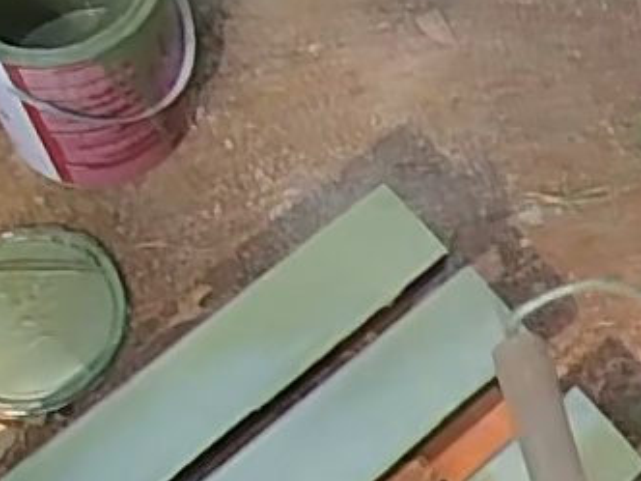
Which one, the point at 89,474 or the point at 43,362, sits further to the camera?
the point at 43,362

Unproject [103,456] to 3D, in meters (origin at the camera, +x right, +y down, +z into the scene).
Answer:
(-0.114, 0.113, 0.604)

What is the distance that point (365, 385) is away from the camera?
604 millimetres

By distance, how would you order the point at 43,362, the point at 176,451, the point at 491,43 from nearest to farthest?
the point at 176,451
the point at 43,362
the point at 491,43

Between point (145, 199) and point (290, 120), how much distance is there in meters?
0.142

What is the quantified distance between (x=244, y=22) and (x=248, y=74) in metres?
0.055

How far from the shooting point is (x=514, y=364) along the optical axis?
45.6cm

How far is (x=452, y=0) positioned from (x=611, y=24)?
14.6 centimetres

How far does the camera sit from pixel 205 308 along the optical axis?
0.937 m

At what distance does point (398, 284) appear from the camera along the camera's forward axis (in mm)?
631

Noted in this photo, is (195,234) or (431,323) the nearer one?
(431,323)

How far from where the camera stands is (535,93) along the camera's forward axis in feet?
3.264

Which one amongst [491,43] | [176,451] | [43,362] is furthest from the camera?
[491,43]

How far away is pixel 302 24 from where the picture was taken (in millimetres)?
1041

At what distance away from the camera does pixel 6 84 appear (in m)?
0.829

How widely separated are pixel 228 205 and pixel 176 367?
14.45 inches

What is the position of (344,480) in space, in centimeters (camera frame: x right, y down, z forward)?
(1.3, 12.5, 59.5)

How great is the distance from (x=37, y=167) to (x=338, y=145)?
254 millimetres

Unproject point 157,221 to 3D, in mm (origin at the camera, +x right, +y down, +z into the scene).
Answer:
(-138, -16, 971)

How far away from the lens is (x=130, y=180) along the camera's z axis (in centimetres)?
98.3

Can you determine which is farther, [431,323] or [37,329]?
[37,329]

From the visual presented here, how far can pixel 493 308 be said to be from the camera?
0.612 metres

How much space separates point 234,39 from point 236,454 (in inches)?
20.91
